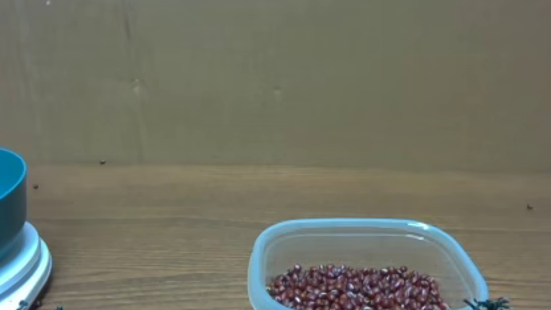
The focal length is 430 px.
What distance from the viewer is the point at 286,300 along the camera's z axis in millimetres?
304

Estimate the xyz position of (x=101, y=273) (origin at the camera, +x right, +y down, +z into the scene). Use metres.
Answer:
(-0.162, 0.111, 0.397)

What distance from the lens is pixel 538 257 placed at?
1.406ft

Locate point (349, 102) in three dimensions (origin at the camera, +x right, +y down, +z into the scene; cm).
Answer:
(10.1, -7.1, 59.4)

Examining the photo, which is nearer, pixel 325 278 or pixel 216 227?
pixel 325 278

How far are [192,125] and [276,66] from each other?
14.2 centimetres

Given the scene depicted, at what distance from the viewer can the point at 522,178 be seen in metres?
0.605

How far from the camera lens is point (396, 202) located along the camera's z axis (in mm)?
536

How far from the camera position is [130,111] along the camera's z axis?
1.981 feet

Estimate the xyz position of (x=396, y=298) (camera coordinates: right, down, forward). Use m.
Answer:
(0.088, 0.104, 0.304)

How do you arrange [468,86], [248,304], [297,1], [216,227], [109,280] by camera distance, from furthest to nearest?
[468,86] > [297,1] > [216,227] > [109,280] > [248,304]

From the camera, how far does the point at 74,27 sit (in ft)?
1.844

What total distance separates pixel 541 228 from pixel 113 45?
56.9 cm

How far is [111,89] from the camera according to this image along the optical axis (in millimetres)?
592

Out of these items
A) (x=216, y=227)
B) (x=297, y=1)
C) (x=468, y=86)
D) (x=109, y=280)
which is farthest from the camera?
(x=468, y=86)

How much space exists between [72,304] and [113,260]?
0.209 feet

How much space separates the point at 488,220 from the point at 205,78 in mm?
396

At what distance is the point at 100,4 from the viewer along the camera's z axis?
55.1cm

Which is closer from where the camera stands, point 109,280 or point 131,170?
point 109,280

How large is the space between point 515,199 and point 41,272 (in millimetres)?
545

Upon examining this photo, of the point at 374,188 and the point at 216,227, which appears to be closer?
the point at 216,227

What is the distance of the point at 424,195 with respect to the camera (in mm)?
552

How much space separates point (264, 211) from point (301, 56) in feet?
0.691
